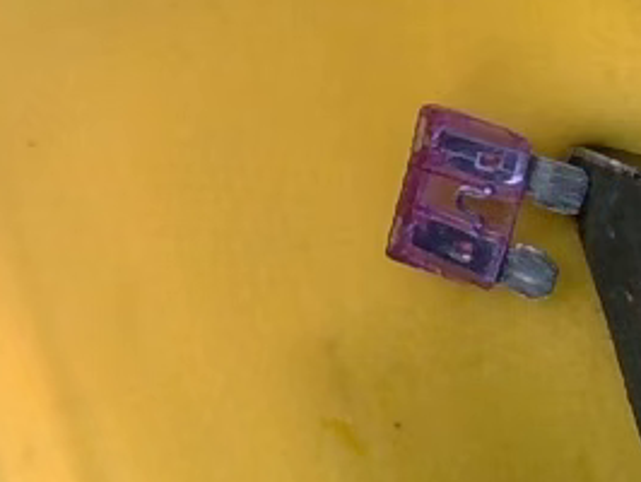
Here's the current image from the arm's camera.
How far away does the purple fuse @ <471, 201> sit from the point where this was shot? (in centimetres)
The camera is 10.2 centimetres from the purple fuse @ <471, 201>.

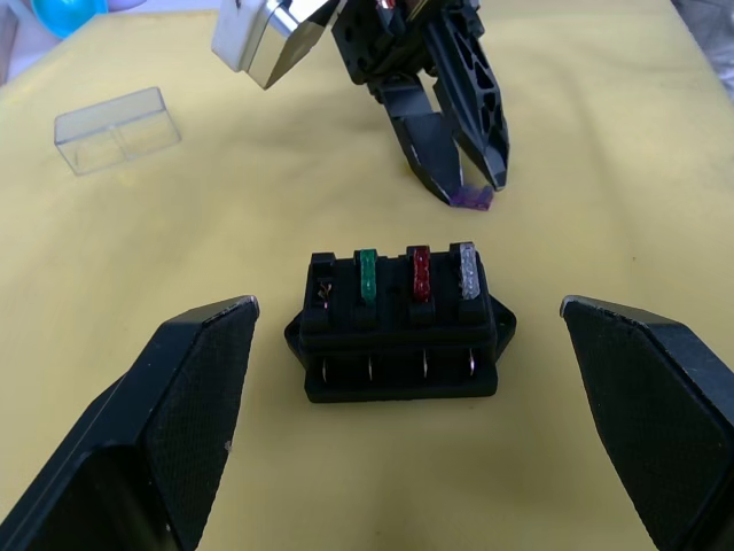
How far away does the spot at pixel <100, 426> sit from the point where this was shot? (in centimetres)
The camera is 5.8 centimetres from the spot at pixel <100, 426>.

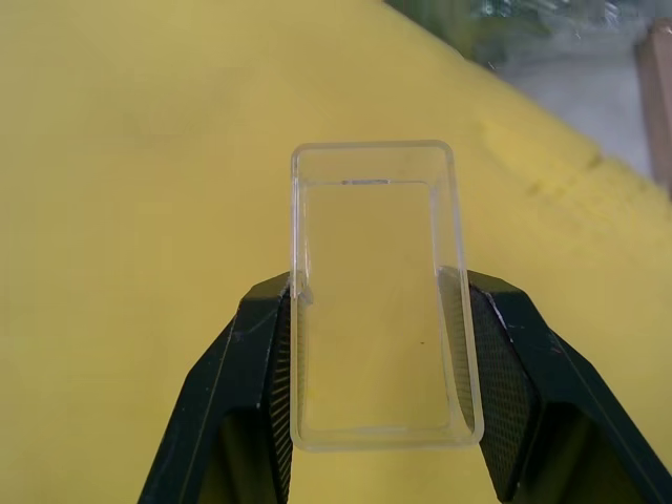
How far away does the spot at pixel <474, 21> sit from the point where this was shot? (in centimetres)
The camera is 17.1 centimetres from the spot at pixel <474, 21>.

